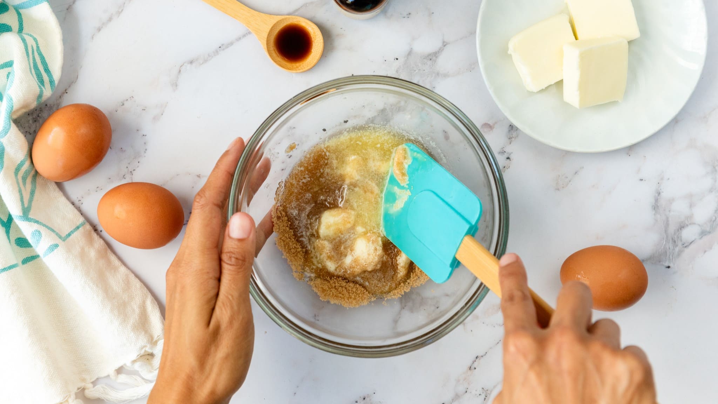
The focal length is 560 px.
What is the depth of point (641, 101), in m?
0.39
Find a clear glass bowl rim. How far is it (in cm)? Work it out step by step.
Location: (492, 172)
Edges: (365, 75), (384, 356)
Size in pixels = √((384 - 365)² + (356 - 75)²) = 282 px
Physical size ≈ 19.0 cm
Distance from the camera = focal length × physical size / size in pixels = 560 × 19.0 / 282 = 37.7 cm
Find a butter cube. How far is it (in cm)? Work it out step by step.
Location: (541, 52)
Edges: (525, 86), (559, 14)
Size in pixels = √((559 - 525)² + (86 - 14)²) = 80 px
Physical size ≈ 5.5 cm
Distance from the camera = focal length × physical size / size in pixels = 560 × 5.5 / 80 = 38.5 cm
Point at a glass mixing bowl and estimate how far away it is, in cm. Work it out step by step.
Location: (326, 123)
Edges: (367, 356), (370, 75)
Size in pixels = √((370 - 367)² + (356 - 75)²) = 281 px
Physical size ≈ 20.1 cm
Distance from the camera = focal length × physical size / size in pixels = 560 × 20.1 / 281 = 40.1 cm
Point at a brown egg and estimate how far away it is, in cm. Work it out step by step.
Location: (607, 276)
Edges: (566, 260), (645, 290)
Size in pixels = √((645 - 566)² + (290 - 260)²) = 85 px
Physical size ≈ 5.8 cm
Distance from the camera = focal length × physical size / size in pixels = 560 × 5.8 / 85 = 38.2 cm
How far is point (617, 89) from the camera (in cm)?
38.6
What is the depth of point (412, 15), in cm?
41.7
